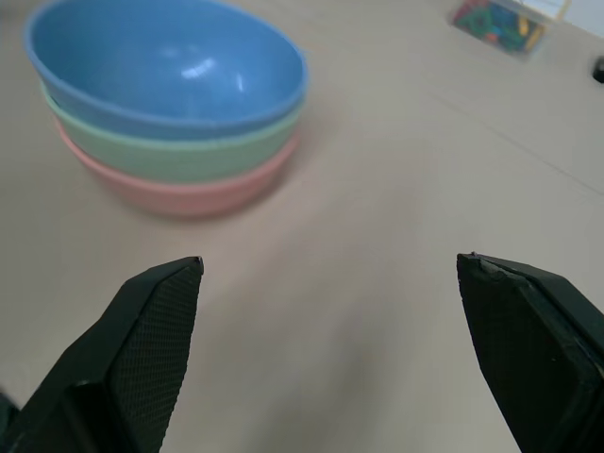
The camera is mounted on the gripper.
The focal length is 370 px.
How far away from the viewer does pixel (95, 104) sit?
15.6 cm.
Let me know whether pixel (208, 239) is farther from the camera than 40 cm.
Nope.
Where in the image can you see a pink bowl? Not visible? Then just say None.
(183, 196)
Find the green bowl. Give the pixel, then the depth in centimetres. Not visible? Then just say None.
(179, 155), 17.1 cm
